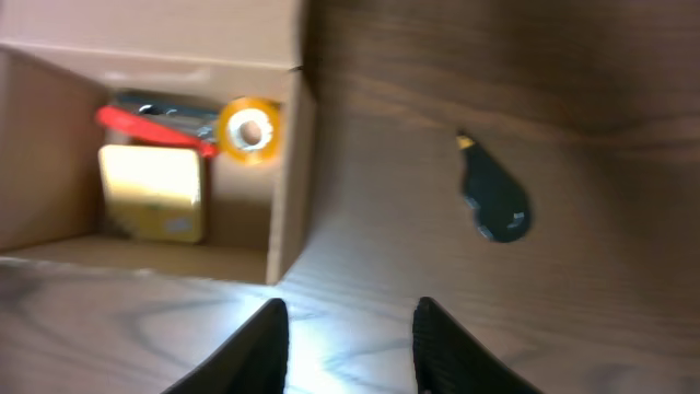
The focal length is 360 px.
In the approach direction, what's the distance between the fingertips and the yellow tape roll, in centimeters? Approx. 22.8 cm
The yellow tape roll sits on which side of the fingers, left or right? Left
